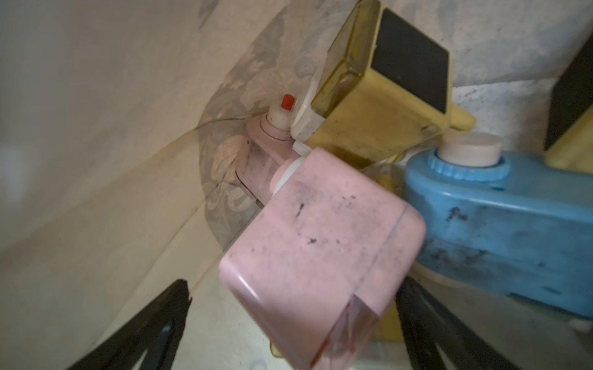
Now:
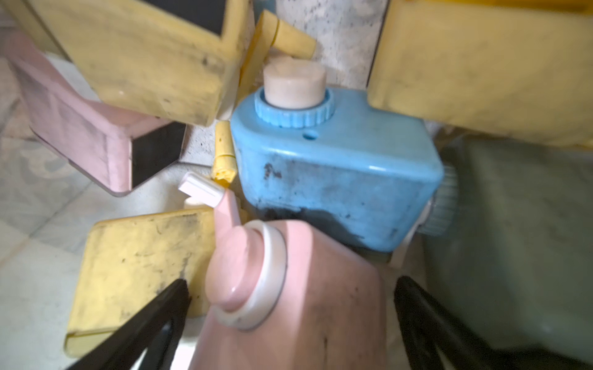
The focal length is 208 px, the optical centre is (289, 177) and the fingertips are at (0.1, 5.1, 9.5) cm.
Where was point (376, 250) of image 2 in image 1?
[576, 313]
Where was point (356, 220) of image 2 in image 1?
[552, 271]
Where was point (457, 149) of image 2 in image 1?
out of view
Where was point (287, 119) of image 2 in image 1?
[472, 174]
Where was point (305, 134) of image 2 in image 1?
[491, 186]
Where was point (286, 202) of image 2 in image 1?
[465, 243]
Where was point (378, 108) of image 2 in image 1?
[560, 168]
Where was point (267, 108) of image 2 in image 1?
[450, 165]
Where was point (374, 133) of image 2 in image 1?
[566, 188]
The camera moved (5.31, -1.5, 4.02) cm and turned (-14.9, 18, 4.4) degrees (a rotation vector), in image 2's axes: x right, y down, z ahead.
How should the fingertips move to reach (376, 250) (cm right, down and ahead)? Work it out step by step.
Same point in image 1: (576, 313)
Lens distortion: small
Corrected for the turn = (576, 313) rotated by (14.9, -18, -4.4) degrees = (430, 209)
Parallax in x = 430 - 376 = 54 px
Pixels from centre = 430 - 289 = 141 px
Depth = (focal length * move right - pixels from centre * move ahead) / parallax = (208 * 5.31 - 141 * 4.02) / 54 = (1104.48 - 566.82) / 54 = 537.66 / 54 = 10.0 cm
Right of the camera ≈ 4.3 cm
Down from the camera ≈ 3.3 cm
From the fingertips = (right, down, depth) - fingertips = (4.3, 3.3, 10.0) - (0.1, 5.1, 9.5) = (4.2, -1.8, 0.5) cm
Is that point where the fingertips would close? maybe
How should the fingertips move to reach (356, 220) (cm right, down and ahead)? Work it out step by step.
Same point in image 1: (552, 271)
Lens distortion: small
Corrected for the turn = (552, 271) rotated by (14.9, -18, -4.4) degrees = (422, 184)
Parallax in x = 422 - 356 = 66 px
Pixels from centre = 422 - 289 = 133 px
Depth = (focal length * move right - pixels from centre * move ahead) / parallax = (208 * 5.31 - 133 * 4.02) / 66 = (1104.48 - 534.66) / 66 = 569.82 / 66 = 8.6 cm
Right of the camera = (x - centre x) * depth / focal length = (356 - 289) * 8.6 / 208 = 2.8 cm
Down from the camera = (y - centre y) * depth / focal length = (220 - 177) * 8.6 / 208 = 1.8 cm
From the fingertips = (right, down, depth) - fingertips = (2.8, 1.8, 8.6) - (0.1, 5.1, 9.5) = (2.7, -3.3, -0.9) cm
Is that point where the fingertips would close? no
